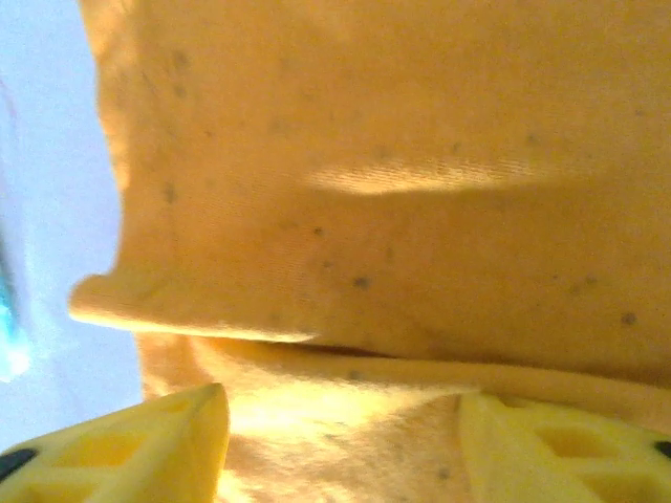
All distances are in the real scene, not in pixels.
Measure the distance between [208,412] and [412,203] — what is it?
0.060 m

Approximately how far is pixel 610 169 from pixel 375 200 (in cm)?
4.4

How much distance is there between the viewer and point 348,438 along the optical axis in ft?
0.347

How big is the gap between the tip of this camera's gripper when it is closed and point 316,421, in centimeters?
1.7

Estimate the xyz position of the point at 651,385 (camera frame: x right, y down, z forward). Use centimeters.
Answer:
(6.1, 2.6, 7.9)

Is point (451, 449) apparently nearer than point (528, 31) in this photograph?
No

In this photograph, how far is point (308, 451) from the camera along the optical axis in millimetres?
113

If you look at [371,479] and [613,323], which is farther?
[371,479]

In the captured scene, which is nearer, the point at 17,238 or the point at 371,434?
the point at 371,434

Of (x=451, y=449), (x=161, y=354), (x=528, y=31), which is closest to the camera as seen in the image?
(x=528, y=31)

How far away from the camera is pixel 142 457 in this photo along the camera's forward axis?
2.43 inches

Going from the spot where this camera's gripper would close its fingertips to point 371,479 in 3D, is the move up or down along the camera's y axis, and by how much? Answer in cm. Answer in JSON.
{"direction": "down", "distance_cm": 2.6}

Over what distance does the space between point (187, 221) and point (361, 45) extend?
0.200ft

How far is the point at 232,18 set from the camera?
9.3 centimetres

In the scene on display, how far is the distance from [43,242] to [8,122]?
4.2 cm

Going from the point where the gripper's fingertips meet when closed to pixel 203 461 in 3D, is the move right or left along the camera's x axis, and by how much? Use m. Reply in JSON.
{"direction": "left", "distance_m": 0.027}

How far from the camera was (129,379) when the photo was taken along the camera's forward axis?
0.151m

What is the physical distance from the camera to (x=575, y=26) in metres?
0.068

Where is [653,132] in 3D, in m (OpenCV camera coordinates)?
(0.054, -0.020, 0.069)

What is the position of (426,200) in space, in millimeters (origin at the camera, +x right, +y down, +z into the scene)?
(19, -11, 87)

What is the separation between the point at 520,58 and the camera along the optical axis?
2.84 inches

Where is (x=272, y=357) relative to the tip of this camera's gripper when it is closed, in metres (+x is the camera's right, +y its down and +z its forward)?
(-0.017, -0.009, 0.008)

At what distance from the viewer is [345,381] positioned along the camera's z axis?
9.3cm

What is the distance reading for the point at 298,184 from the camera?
9.5 cm

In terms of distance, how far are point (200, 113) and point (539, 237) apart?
0.276ft

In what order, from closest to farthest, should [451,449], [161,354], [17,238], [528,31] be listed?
[528,31], [451,449], [161,354], [17,238]
